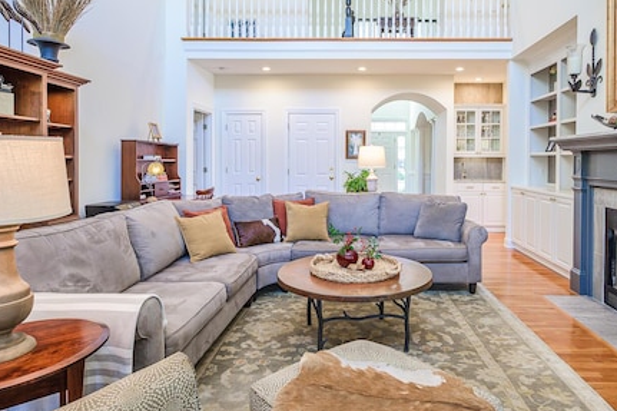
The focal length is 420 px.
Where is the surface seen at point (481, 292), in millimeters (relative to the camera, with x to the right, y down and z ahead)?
(1587, 784, 3721)

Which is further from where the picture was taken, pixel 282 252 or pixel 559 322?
pixel 282 252

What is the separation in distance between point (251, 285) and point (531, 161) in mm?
4044

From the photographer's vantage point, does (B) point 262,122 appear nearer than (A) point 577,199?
No

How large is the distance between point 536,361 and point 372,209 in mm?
2171

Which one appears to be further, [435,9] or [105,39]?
[435,9]

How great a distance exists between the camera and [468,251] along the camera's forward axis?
3662 mm

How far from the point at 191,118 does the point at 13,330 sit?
187 inches

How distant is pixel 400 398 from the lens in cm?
132

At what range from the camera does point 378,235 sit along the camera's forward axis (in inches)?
168

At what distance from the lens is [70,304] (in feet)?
6.21

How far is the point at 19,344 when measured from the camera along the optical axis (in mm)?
1543

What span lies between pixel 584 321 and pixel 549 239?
5.05ft

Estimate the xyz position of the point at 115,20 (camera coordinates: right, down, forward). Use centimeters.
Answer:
(-205, -200, 451)

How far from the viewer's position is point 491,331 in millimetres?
2905

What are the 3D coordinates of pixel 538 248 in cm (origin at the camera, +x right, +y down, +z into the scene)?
(267, 49, 461)

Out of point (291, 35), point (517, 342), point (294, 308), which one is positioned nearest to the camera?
point (517, 342)

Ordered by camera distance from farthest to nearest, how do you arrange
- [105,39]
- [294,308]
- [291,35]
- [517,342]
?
[291,35] → [105,39] → [294,308] → [517,342]

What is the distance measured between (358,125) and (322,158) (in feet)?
2.70

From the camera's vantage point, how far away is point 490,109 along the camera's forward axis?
6835mm

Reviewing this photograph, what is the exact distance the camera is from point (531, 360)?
249cm

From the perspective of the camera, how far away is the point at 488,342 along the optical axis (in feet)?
8.96

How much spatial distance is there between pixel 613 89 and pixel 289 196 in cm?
314
